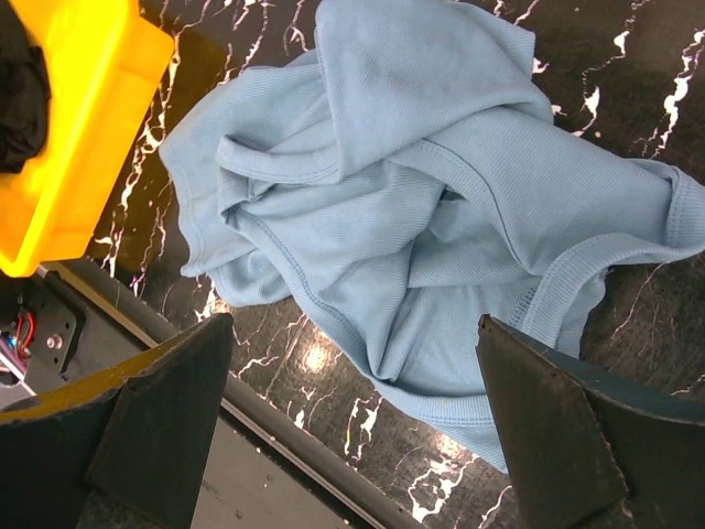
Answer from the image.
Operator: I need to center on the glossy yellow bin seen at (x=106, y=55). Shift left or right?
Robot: Left.
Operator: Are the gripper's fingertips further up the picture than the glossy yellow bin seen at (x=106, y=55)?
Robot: No.
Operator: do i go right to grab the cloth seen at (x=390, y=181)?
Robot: Yes.
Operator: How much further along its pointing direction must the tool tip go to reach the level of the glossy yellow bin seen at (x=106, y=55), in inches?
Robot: ~9.1 in.
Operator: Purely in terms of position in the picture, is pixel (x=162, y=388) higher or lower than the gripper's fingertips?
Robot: Lower.
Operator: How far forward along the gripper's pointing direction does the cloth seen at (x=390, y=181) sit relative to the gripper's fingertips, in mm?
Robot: ~113 mm.
